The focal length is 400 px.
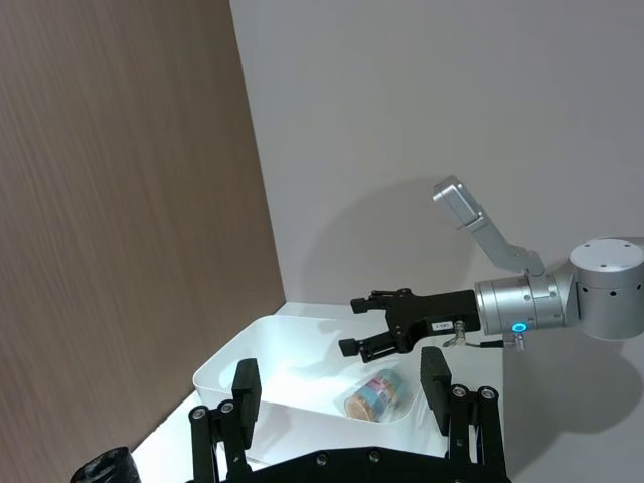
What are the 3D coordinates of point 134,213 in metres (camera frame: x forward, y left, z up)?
(0.584, 0.280, 0.033)

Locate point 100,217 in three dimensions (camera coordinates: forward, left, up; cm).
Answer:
(53.4, 30.3, 2.5)

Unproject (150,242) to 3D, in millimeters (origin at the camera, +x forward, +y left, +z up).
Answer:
(610, 267, -9)

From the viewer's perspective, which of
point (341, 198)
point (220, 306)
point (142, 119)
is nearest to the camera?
point (142, 119)

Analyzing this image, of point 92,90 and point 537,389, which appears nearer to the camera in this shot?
point 92,90

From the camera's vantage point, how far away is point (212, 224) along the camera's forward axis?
0.738 meters

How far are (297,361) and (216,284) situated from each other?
21.3cm

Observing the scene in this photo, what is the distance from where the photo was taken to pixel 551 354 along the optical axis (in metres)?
0.771

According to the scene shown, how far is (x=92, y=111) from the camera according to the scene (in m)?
0.521

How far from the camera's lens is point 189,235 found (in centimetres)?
68.5

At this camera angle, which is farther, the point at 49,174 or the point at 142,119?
the point at 142,119

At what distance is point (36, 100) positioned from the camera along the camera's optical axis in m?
0.460

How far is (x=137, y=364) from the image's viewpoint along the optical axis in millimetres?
588

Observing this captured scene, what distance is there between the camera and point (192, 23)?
0.680 meters

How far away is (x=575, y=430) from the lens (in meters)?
0.800

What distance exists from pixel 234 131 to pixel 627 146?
0.681m

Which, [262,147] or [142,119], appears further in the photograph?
[262,147]

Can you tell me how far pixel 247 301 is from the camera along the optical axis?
0.837 metres

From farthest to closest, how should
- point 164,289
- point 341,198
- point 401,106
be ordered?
point 341,198
point 401,106
point 164,289

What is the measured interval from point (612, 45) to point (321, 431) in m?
0.669

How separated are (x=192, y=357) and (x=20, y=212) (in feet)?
1.190

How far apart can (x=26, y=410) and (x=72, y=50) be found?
43.7 centimetres

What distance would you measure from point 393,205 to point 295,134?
0.247 metres
